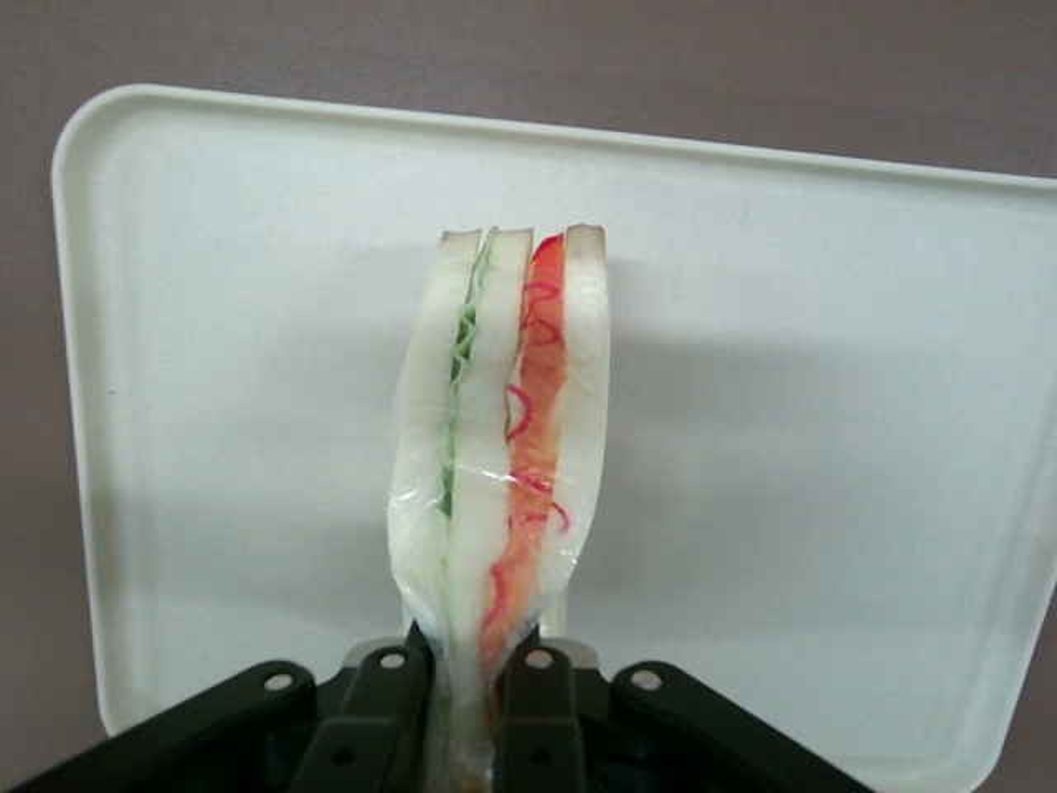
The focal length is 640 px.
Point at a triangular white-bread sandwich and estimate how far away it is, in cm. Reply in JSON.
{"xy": [504, 380], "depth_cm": 13.9}
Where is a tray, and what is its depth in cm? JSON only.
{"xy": [823, 536], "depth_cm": 25.9}
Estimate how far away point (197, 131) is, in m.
0.214
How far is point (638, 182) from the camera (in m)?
0.224
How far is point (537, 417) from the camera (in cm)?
13.6
